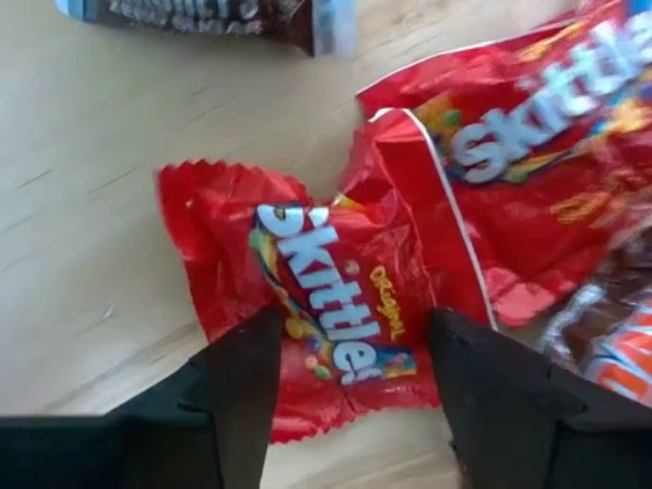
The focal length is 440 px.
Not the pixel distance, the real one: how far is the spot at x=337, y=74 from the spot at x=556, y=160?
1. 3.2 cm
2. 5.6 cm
2.
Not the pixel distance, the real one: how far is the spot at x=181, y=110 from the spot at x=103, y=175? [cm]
2.6 cm
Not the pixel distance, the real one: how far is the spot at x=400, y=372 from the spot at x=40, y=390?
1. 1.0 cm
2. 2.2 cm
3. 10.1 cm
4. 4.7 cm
3.
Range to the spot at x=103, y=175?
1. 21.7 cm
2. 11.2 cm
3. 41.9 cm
2.
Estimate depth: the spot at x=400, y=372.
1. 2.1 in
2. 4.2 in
2.
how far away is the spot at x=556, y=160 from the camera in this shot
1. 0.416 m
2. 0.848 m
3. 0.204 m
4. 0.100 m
4.
